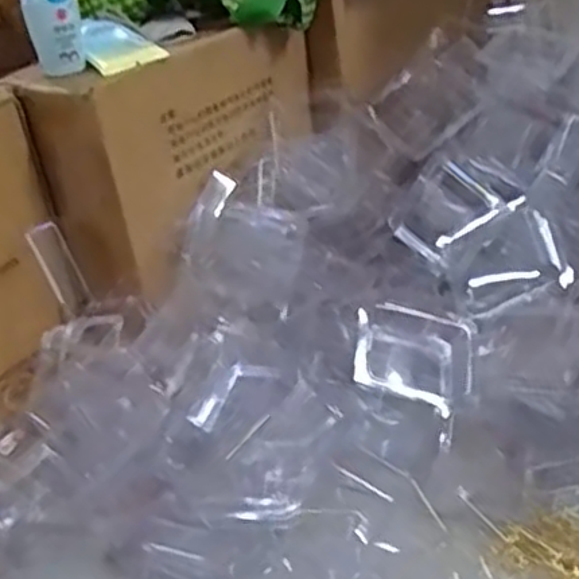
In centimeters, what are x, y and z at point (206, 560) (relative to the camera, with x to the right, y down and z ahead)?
(-5.5, 18.1, 55.4)

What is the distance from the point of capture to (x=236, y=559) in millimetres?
551

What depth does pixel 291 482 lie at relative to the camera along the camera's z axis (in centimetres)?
57.9

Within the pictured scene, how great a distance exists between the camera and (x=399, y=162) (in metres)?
0.775

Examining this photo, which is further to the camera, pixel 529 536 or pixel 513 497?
pixel 513 497

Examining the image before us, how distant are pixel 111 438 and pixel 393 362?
0.702ft

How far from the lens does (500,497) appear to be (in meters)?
0.596

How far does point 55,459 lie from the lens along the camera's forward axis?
0.588 m

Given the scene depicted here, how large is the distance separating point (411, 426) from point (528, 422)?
0.085 meters

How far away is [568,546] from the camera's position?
52.4 cm

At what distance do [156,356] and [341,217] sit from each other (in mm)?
197

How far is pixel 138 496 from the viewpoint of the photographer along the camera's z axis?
57.1cm

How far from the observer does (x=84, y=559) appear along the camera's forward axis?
1.856 feet

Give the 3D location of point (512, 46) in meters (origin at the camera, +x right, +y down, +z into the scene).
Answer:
(0.198, -0.212, 0.784)

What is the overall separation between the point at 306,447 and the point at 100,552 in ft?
0.514

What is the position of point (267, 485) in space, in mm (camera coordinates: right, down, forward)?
(-15, 135, 576)

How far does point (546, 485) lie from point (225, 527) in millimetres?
223

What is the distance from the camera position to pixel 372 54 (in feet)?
2.819

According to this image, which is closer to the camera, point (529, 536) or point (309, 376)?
point (529, 536)

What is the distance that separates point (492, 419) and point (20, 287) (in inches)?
14.74
